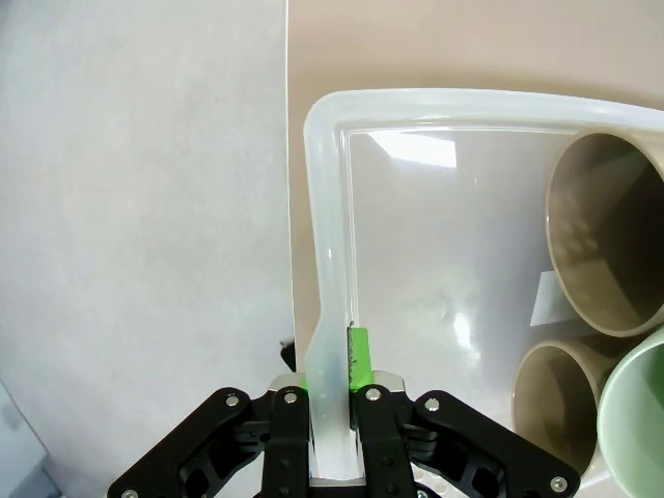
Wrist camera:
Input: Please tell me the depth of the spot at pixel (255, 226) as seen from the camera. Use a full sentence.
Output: The estimated depth of the spot at pixel (255, 226) from the camera is 1223 millimeters.
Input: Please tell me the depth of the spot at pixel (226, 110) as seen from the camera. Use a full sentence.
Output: The estimated depth of the spot at pixel (226, 110) from the camera is 1095 millimeters.
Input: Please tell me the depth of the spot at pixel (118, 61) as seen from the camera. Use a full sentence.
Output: The estimated depth of the spot at pixel (118, 61) from the camera is 1089 millimeters.
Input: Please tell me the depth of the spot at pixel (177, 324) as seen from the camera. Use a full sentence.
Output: The estimated depth of the spot at pixel (177, 324) from the camera is 1450 millimeters.
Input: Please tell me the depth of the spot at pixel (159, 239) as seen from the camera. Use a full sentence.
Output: The estimated depth of the spot at pixel (159, 239) from the camera is 1318 millimeters.
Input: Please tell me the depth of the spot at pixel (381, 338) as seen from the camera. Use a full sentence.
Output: The estimated depth of the spot at pixel (381, 338) from the camera is 239 millimeters.
